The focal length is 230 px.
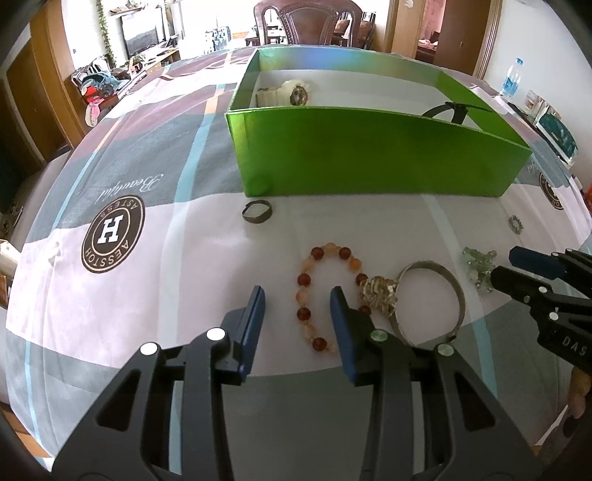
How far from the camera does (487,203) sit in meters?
0.175

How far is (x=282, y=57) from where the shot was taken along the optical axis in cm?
22.7

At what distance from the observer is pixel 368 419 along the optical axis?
0.089 m

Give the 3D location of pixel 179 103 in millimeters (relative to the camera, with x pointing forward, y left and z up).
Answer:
(283, 186, 209)

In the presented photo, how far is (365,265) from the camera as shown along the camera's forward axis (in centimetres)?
14.1

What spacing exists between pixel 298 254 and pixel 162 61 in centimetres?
460.8

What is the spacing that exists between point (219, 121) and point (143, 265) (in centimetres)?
18.6

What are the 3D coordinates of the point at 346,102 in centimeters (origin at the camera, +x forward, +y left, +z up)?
(25.8, -6.6, 17.3)

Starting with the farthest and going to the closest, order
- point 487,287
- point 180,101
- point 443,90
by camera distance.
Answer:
point 180,101
point 443,90
point 487,287

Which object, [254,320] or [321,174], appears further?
[321,174]

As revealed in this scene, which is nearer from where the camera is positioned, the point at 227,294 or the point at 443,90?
the point at 227,294

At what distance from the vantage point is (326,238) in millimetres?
152

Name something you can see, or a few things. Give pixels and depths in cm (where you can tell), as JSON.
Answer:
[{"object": "wooden chair", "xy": [306, 22]}, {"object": "silver bangle", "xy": [433, 296]}, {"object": "dark ring", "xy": [256, 211]}, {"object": "water bottle", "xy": [512, 75]}, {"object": "green box", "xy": [370, 158], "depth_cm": 14.1}]

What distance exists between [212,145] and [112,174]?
0.439ft

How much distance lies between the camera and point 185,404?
0.044 metres

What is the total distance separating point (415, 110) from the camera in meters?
0.262

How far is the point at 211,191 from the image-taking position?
0.573ft

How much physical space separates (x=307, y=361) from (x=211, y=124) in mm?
257
